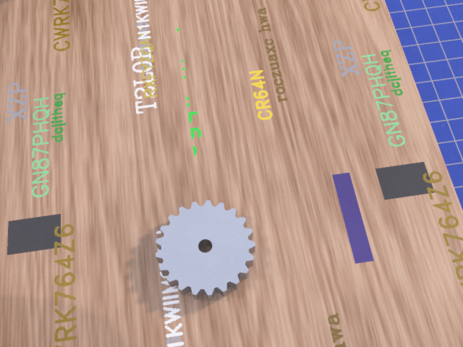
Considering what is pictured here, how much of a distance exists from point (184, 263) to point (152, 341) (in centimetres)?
4.2

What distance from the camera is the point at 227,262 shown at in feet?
0.946

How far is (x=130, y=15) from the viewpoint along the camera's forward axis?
38.0cm

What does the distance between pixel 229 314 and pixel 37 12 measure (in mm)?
246

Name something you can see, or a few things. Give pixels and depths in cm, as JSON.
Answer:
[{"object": "gear", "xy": [210, 264], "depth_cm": 28.8}]

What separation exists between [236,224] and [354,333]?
0.082m

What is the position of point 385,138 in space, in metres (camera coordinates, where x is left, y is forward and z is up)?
(-0.093, 0.332, 0.021)

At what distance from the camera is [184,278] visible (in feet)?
0.934

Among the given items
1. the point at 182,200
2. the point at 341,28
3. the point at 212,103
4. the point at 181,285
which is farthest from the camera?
the point at 341,28

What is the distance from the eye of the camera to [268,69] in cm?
35.7

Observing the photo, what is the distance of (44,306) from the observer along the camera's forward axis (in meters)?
0.290

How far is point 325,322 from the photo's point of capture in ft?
0.931

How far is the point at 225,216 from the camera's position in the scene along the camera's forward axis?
30.0 centimetres

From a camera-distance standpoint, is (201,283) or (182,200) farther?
(182,200)

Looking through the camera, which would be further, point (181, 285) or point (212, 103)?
point (212, 103)

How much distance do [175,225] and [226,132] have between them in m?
0.070

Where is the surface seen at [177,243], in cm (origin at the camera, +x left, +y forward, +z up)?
(2.9, 29.3, -3.7)

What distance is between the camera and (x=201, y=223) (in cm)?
29.9
